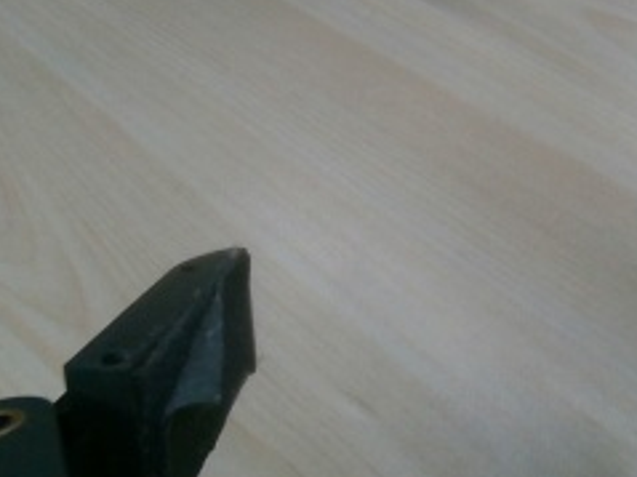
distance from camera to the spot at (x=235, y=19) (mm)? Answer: about 229 mm
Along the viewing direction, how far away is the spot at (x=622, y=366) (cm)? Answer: about 13.0 cm
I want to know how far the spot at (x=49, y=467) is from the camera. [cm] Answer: about 6.0 cm
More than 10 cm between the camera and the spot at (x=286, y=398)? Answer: yes
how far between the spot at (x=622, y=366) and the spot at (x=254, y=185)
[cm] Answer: about 11.6 cm
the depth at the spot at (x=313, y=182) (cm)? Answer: about 17.8 cm
